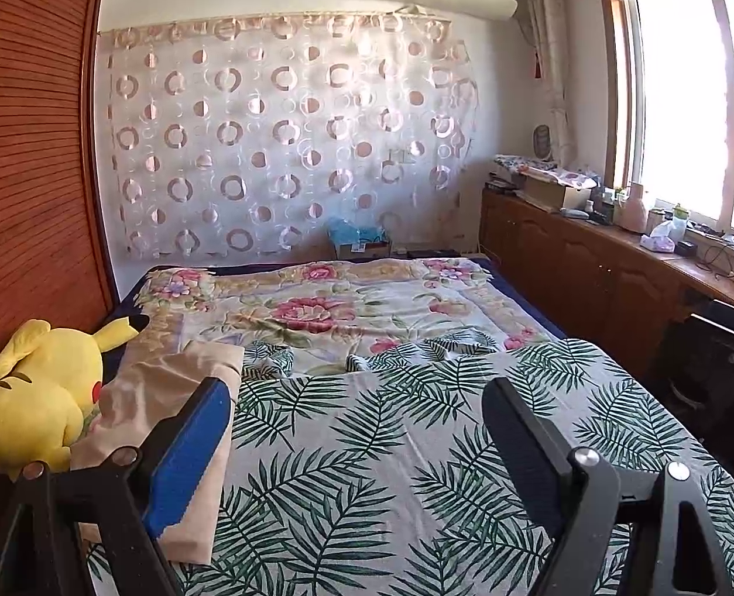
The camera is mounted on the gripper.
Input: depth from camera for the spot at pixel (284, 45)
Round it.
Output: Around 157 centimetres
Input: How far is the spot at pixel (373, 305) from me, looking through this camera? Round it.
Output: Around 121 centimetres
Input: 310 centimetres: is the spot at pixel (271, 279) farther than that from the camera? True or false?
Output: False
Input: Is the spot at pixel (362, 546) at less than 14 centimetres from the camera? True or false?
Output: False
